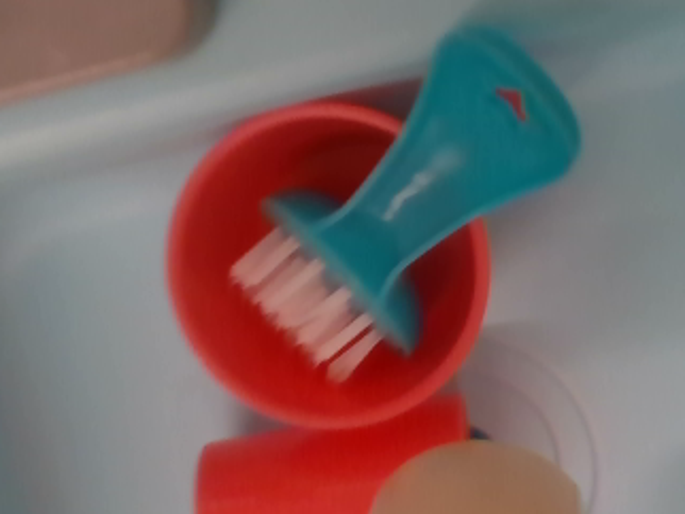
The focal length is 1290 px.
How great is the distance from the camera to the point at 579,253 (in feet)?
0.859

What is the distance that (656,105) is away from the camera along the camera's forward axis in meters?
0.254

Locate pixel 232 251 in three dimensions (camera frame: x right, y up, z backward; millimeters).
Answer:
(-21, 1, -248)

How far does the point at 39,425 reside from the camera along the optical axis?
0.935ft

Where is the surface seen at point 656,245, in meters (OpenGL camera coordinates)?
(0.064, 0.002, -0.259)

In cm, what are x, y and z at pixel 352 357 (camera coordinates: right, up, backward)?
(0.2, -1.9, -24.7)

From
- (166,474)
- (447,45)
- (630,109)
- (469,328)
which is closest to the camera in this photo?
(447,45)

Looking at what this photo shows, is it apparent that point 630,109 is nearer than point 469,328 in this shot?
No

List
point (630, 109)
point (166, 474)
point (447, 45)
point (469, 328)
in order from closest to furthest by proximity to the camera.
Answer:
point (447, 45) → point (469, 328) → point (630, 109) → point (166, 474)

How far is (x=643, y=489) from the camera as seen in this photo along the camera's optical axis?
0.268 metres

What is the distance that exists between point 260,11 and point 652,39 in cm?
8.2

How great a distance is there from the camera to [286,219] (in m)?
0.240

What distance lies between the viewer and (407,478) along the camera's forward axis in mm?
171

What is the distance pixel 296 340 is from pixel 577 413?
6.3 centimetres

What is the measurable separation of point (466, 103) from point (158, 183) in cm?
9.0

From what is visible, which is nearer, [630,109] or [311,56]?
[311,56]

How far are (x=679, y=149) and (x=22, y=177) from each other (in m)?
0.126

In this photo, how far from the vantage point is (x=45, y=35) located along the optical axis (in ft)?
0.648

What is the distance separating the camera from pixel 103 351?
0.281m

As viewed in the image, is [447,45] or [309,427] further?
[309,427]

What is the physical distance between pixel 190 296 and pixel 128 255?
1.67 inches

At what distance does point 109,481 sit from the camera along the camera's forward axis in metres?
0.285

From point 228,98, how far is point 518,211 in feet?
0.244
